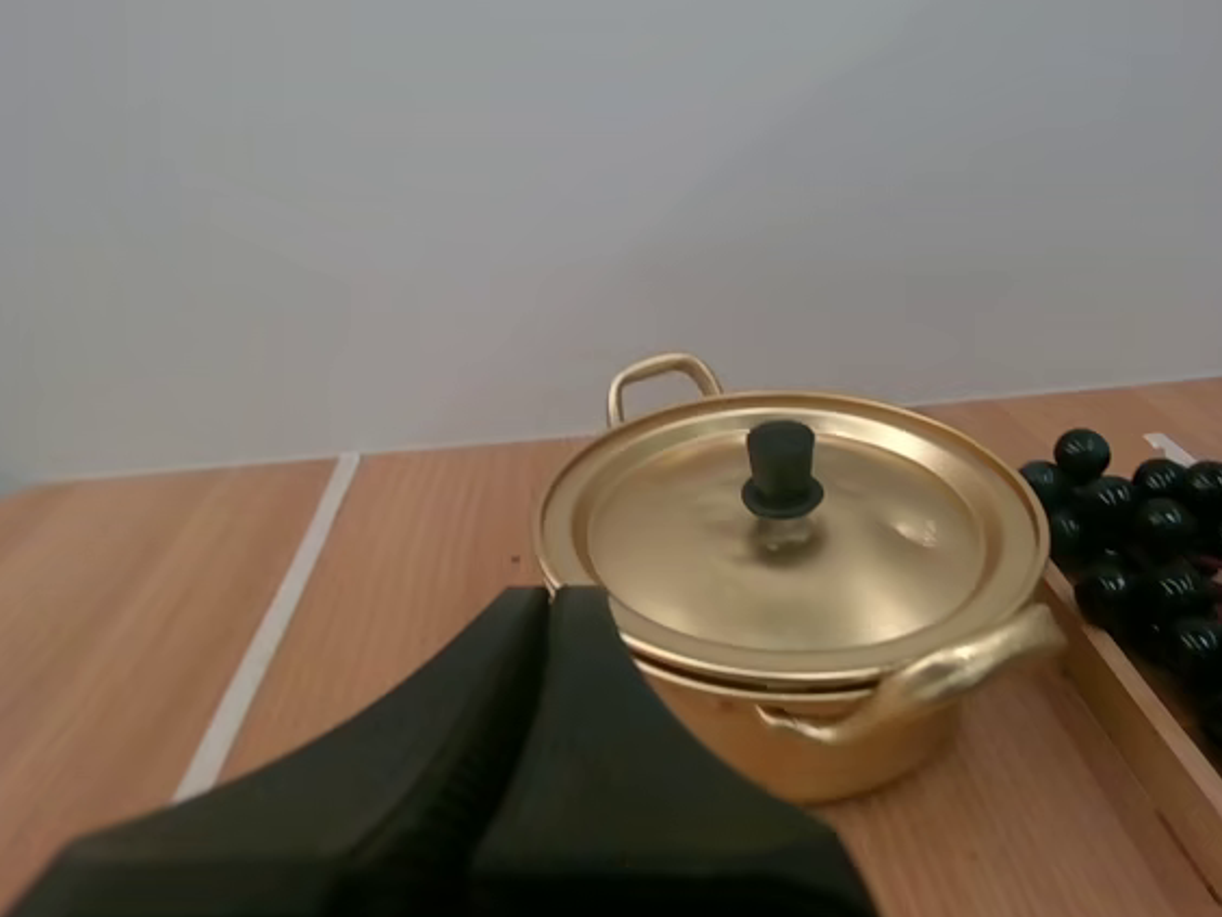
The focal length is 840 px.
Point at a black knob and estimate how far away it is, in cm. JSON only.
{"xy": [781, 493], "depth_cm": 28.0}
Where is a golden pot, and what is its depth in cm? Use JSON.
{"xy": [813, 621], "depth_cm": 24.1}
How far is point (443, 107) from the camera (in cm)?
41.3
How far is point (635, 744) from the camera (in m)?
0.074
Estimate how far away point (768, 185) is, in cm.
44.1
